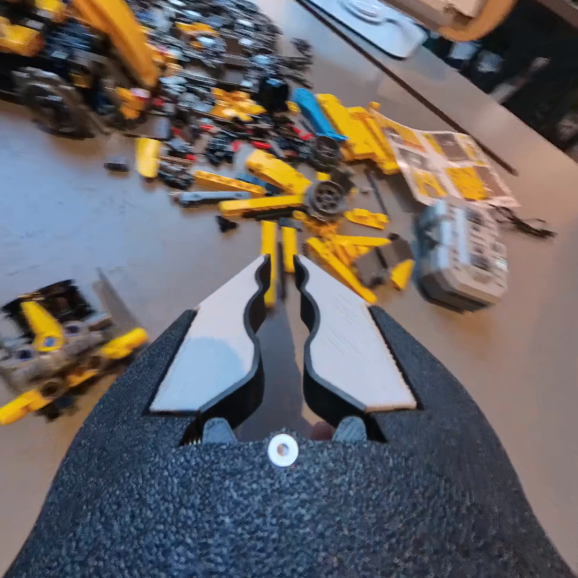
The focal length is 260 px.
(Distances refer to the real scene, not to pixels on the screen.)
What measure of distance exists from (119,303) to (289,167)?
174 millimetres

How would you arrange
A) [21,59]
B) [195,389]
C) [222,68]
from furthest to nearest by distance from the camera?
[222,68]
[21,59]
[195,389]

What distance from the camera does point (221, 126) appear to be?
236 mm

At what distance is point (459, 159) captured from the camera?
0.334m

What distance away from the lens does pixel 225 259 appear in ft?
0.614

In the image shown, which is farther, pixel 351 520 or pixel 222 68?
pixel 222 68

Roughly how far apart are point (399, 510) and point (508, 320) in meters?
0.272

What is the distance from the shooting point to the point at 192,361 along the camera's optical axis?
75 millimetres

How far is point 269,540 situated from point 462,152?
439mm

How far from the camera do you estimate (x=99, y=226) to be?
170mm

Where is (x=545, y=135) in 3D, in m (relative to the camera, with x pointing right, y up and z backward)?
(1.420, 0.854, -1.449)

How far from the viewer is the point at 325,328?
0.088 m

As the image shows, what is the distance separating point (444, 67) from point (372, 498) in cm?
63.5

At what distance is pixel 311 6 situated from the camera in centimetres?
39.8

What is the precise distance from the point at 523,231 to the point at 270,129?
0.315 meters

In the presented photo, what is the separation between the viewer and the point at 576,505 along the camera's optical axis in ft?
0.621

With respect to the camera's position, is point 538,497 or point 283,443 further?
point 538,497

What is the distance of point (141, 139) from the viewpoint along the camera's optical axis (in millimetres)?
198

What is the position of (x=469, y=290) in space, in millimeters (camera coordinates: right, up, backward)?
(137, -1, -200)

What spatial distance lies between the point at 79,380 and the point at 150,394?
0.072 meters

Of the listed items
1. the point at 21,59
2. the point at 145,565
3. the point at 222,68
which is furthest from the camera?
the point at 222,68

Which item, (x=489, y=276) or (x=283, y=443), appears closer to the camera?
(x=283, y=443)

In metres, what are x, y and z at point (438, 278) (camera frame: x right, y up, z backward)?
(0.118, 0.009, -0.207)
